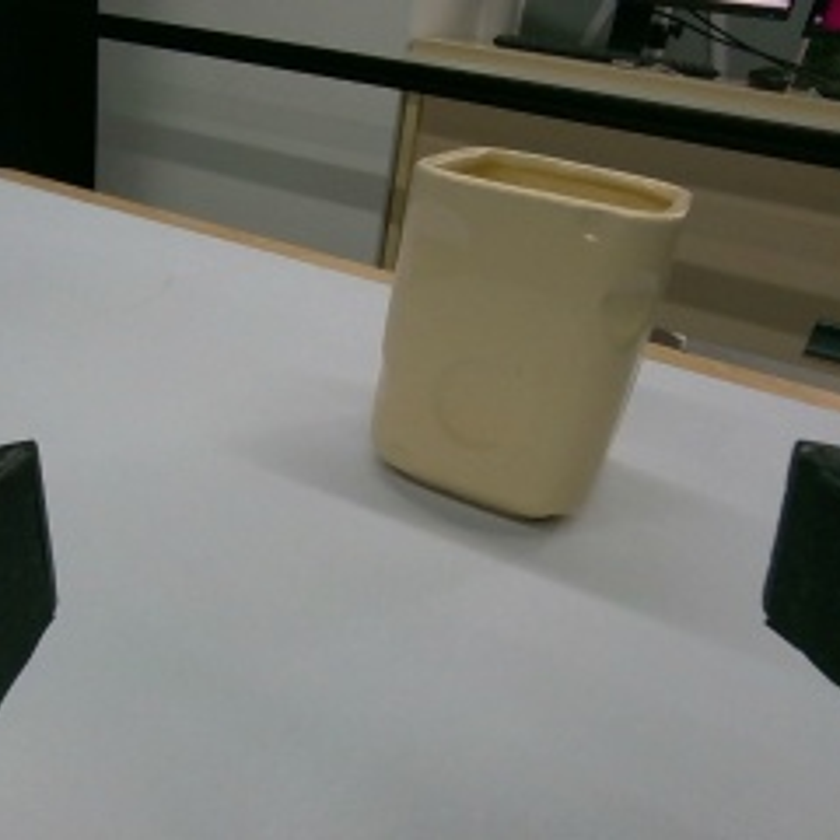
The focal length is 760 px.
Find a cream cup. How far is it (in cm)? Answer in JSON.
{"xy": [523, 334], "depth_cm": 22.9}
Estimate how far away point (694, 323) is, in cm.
139.8
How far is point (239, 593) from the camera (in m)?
0.214
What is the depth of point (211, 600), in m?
0.210
